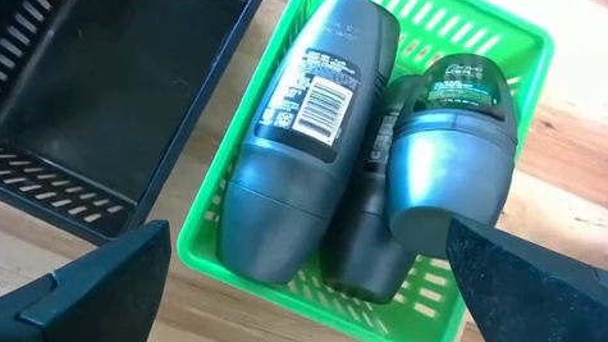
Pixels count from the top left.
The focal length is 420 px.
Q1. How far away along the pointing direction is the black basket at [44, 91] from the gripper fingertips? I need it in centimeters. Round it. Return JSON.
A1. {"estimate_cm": 12}

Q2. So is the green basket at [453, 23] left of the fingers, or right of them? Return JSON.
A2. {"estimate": "right"}

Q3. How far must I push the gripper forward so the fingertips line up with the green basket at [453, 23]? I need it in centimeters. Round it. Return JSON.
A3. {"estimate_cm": 11}

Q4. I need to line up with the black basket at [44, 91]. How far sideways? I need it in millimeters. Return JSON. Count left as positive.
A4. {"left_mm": 132}

